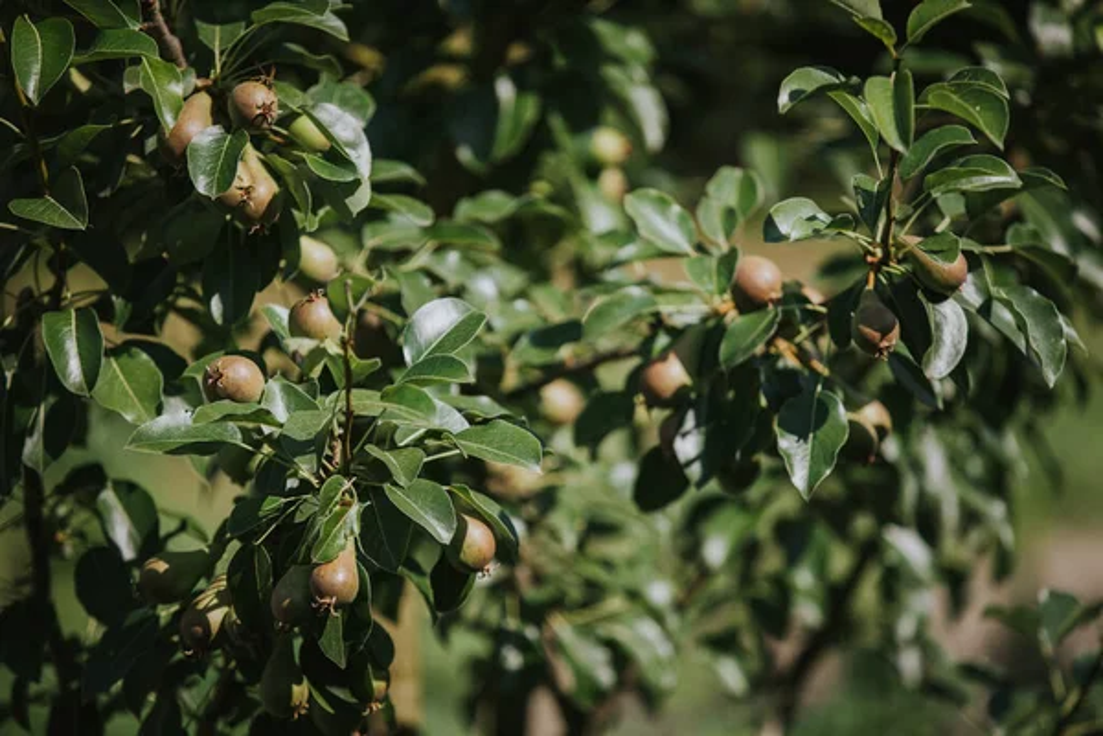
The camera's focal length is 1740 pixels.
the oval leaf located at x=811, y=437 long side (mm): 61
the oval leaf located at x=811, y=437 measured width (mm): 37
